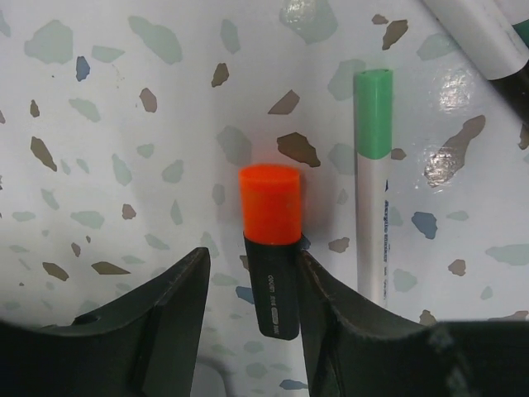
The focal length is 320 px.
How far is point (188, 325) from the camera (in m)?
0.10
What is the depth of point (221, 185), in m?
0.15
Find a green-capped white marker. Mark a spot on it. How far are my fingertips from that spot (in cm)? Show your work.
Where the fingertips would meet: pixel (251, 254), depth ≈ 14.8 cm
Green-capped white marker: pixel (374, 84), depth ≈ 11.5 cm
Ahead = object depth - fingertip depth = 11.5 - 14.8 = -3.3 cm
Right of the fingertips ≈ 4.5 cm
Down from the fingertips ≈ -6.6 cm
Total distance = √(ahead² + right² + down²) = √((-3.3)² + 4.5² + (-6.6)²) = 8.6 cm
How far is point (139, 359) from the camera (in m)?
0.07
